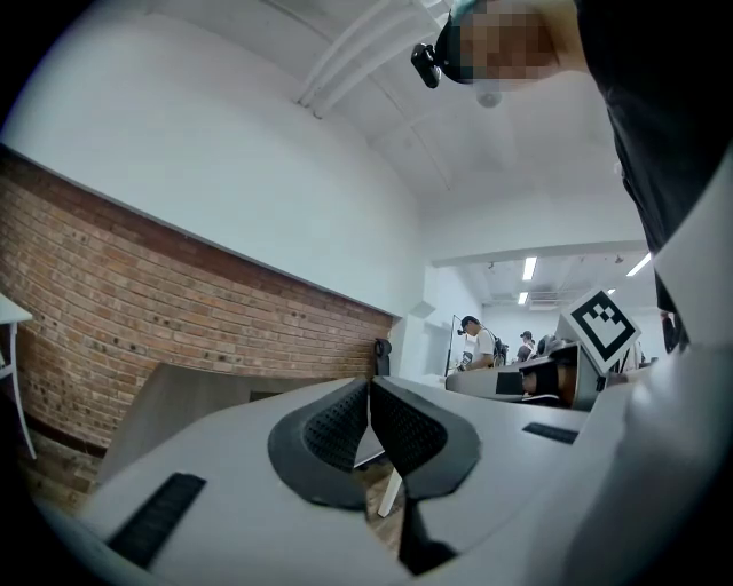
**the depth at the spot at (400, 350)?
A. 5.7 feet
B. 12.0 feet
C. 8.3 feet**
A.

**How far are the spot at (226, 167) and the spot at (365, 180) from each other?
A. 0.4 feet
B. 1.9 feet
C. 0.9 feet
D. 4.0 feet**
D.

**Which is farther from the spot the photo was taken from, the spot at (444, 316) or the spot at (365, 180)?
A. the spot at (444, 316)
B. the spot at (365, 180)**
A.

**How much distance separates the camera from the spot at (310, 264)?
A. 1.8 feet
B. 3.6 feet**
B.

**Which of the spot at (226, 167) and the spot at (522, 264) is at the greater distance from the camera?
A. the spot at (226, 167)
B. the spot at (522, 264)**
B.

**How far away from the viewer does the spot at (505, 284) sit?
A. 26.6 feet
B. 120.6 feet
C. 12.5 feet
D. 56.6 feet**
C.

